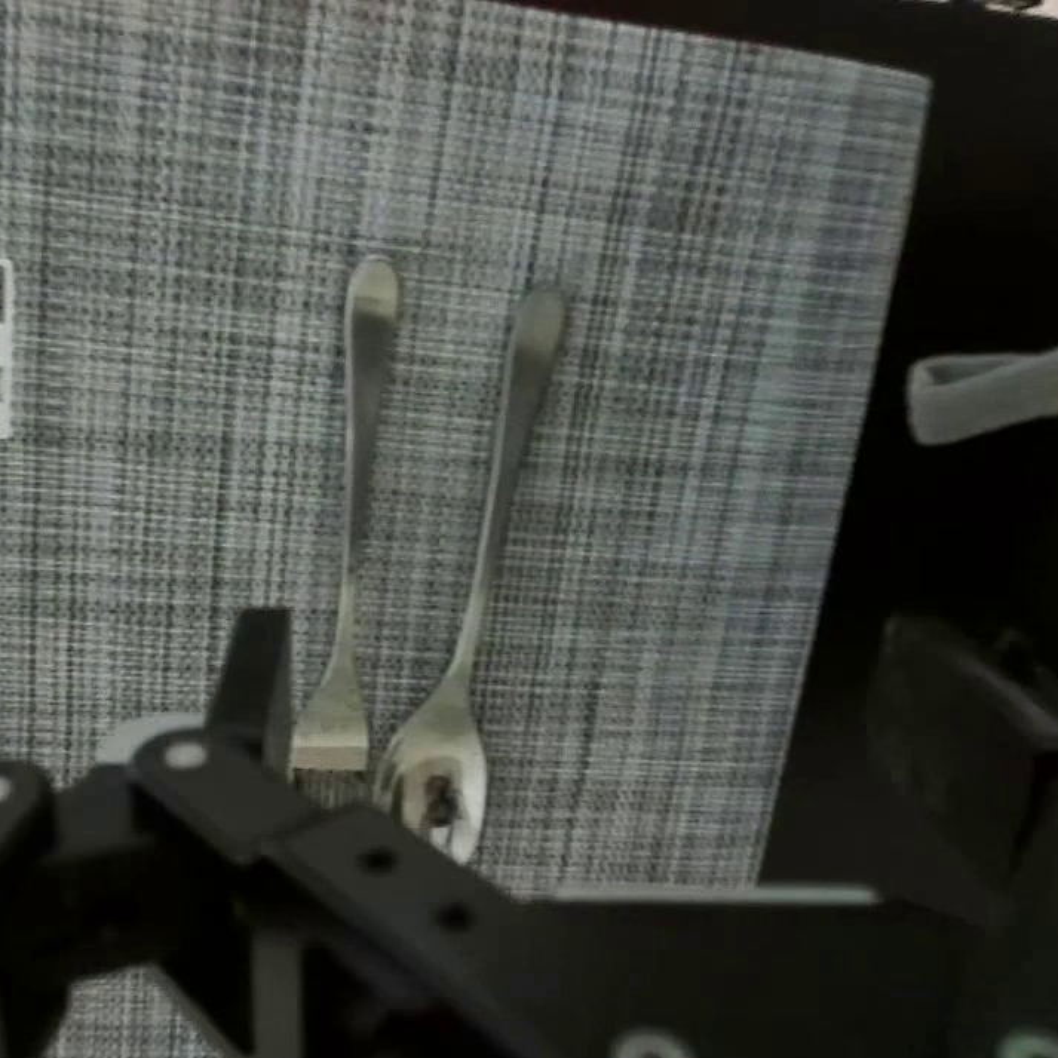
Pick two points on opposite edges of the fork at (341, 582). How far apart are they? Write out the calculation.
Actual size ≈ 14.1 cm
Edge pixels: (328, 769), (364, 261)
Size in pixels = √((364 − 328)² + (769 − 261)²) = 509 px
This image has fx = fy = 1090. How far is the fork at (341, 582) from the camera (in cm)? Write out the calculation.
Distance = focal length × actual size ÷ size in pixels = 1090 × 14.1 ÷ 509 = 30.2 cm
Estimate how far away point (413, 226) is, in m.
0.28
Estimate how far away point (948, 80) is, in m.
0.29
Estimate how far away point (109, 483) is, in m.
0.29
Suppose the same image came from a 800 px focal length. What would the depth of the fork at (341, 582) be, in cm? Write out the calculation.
Distance = focal length × actual size ÷ size in pixels = 800 × 14.1 ÷ 509 = 22.2 cm
